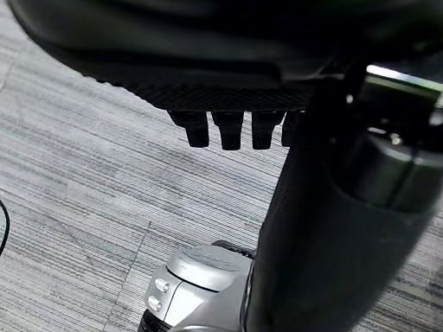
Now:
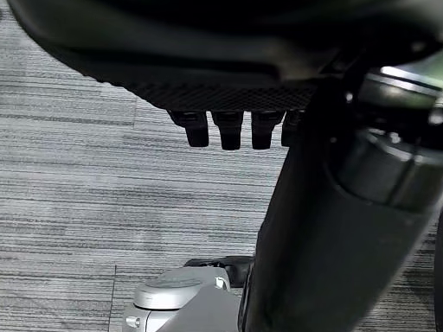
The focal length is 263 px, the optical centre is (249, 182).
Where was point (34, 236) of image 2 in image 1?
[87, 169]
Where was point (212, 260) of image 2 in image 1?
[241, 248]
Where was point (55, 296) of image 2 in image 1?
[89, 230]
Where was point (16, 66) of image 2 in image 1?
hidden
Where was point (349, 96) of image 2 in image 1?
on the gripper
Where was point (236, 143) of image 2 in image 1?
on the gripper
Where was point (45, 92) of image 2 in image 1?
hidden
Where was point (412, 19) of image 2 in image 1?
on the gripper
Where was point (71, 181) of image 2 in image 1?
[134, 129]
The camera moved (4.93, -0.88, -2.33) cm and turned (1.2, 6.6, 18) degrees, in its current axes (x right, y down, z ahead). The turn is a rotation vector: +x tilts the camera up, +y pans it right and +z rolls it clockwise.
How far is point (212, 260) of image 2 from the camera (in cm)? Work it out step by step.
Match in image 1: (241, 248)
Lens distortion: small
Corrected for the turn = (241, 248) rotated by (-1.2, -6.6, -18) degrees = (233, 258)
Shift in x = 233 − 212 = 21 px
Pixels from centre = 233 − 249 = -16 px
Depth = (focal length × move right − pixels from centre × move ahead) ÷ shift = (263 × 4.93 − (-16) × (-2.33)) ÷ 21 = (1296.59 − 37.28) ÷ 21 = 1259.31 ÷ 21 = 60.0 cm
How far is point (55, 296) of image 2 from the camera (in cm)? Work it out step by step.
Match in image 1: (89, 230)
Lens distortion: small
Corrected for the turn = (89, 230) rotated by (-1.2, -6.6, -18) degrees = (70, 296)
Shift in x = 70 − 55 = 15 px
Pixels from centre = 70 − 249 = -179 px
Depth = (focal length × move right − pixels from centre × move ahead) ÷ shift = (263 × 4.93 − (-179) × (-2.33)) ÷ 15 = (1296.59 − 417.07) ÷ 15 = 879.52 ÷ 15 = 58.6 cm
